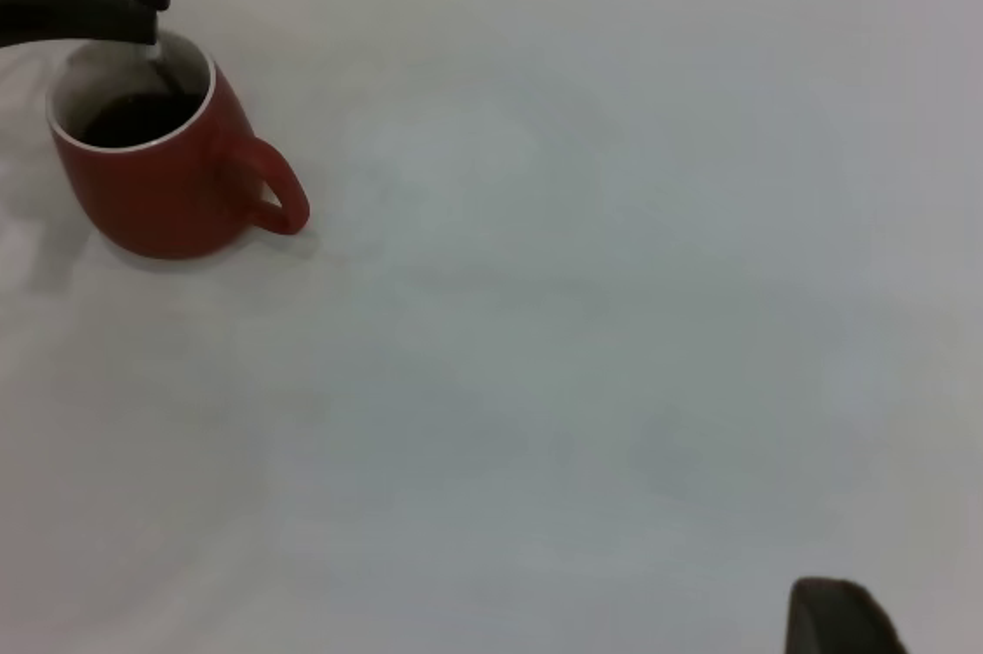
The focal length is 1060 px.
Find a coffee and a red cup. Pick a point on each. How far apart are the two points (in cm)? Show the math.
Coffee: pixel (138, 119), depth: about 54.5 cm
Red cup: pixel (173, 197), depth: about 52.3 cm
Gap in the image plane: about 5.0 cm
Depth gap = 54.5 - 52.3 = 2.2 cm
Total distance = sqrt(gap in the image plane^2 + depth gap^2) = sqrt(5.0^2 + 2.2^2) = 5.5 cm
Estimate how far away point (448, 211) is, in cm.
59.1
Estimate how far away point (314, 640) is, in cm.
47.4
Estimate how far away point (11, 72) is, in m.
0.633
